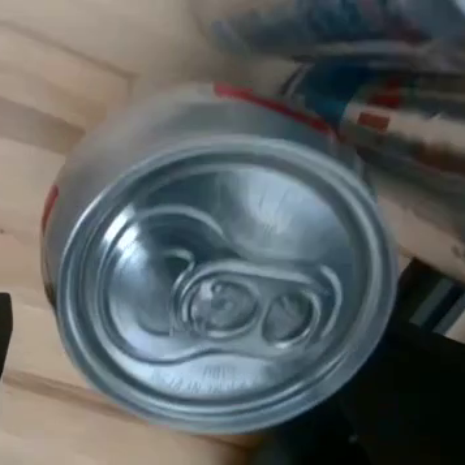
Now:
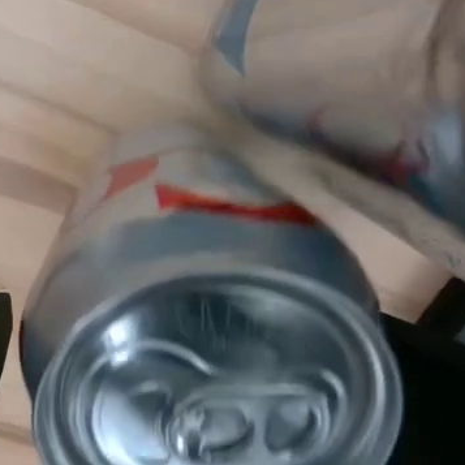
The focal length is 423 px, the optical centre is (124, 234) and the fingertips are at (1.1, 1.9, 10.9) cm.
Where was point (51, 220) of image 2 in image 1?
[55, 161]
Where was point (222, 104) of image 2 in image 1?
[216, 31]
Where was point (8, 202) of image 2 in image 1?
[11, 144]
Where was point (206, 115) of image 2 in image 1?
[205, 51]
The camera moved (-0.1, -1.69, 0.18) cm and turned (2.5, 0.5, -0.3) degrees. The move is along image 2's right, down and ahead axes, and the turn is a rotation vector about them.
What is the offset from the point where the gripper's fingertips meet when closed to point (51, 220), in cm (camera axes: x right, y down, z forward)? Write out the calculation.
Match in image 1: (55, 161)
Lens distortion: small
Without the rotation = (55, 161) rotated by (-2.5, -0.5, 0.3) degrees = (52, 179)
Parallax in y = 179 − 220 = -41 px
Pixels from centre = 179 − 234 = -55 px
Depth = (focal length × move down − pixels from centre × move ahead) ÷ parallax = (423 × (-1.69) − (-55) × 0.18) ÷ (-41) = (-714.87 − (-9.9)) ÷ (-41) = -704.97 ÷ (-41) = 17.2 cm
Right of the camera = (x − centre x) × depth ÷ focal length = (51 − 124) × 17.2 ÷ 423 = -3.0 cm
Down from the camera = (y − centre y) × depth ÷ focal length = (220 − 234) × 17.2 ÷ 423 = -0.6 cm
From the fingertips = (right, down, depth) − fingertips = (-3.0, -0.6, 17.2) − (1.1, 1.9, 10.9) = (-4.1, -2.5, 6.3) cm
Between the fingers? no
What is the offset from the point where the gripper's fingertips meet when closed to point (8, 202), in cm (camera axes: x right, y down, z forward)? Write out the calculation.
Match in image 1: (11, 144)
Lens distortion: small
Without the rotation = (11, 144) rotated by (-2.5, -0.5, 0.3) degrees = (8, 162)
Parallax in y = 162 − 202 = -40 px
Pixels from centre = 162 − 234 = -72 px
Depth = (focal length × move down − pixels from centre × move ahead) ÷ parallax = (423 × (-1.69) − (-72) × 0.18) ÷ (-40) = (-714.87 − (-12.96)) ÷ (-40) = -701.91 ÷ (-40) = 17.5 cm
Right of the camera = (x − centre x) × depth ÷ focal length = (8 − 124) × 17.5 ÷ 423 = -4.8 cm
Down from the camera = (y − centre y) × depth ÷ focal length = (202 − 234) × 17.5 ÷ 423 = -1.3 cm
From the fingertips = (right, down, depth) − fingertips = (-4.8, -1.3, 17.5) − (1.1, 1.9, 10.9) = (-5.9, -3.2, 6.6) cm
Between the fingers? no
